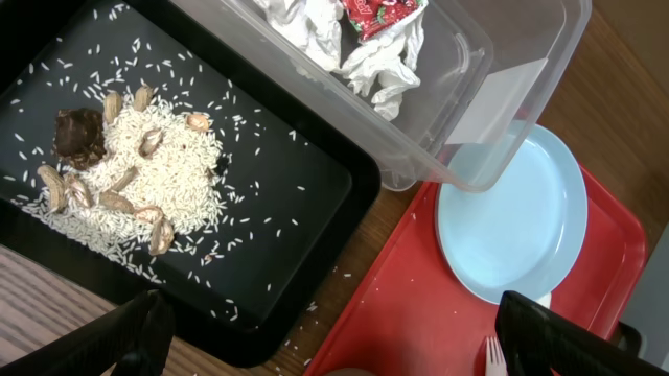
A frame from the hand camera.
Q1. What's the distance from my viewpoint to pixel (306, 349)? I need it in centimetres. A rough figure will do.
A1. 30 centimetres.

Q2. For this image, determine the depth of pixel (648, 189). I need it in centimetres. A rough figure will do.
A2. 42 centimetres.

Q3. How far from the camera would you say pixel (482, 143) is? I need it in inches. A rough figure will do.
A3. 10 inches.

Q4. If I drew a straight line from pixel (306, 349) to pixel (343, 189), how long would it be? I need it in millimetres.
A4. 145 millimetres.

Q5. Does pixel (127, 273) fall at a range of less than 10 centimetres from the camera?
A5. No.

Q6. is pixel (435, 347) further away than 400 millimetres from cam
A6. No.

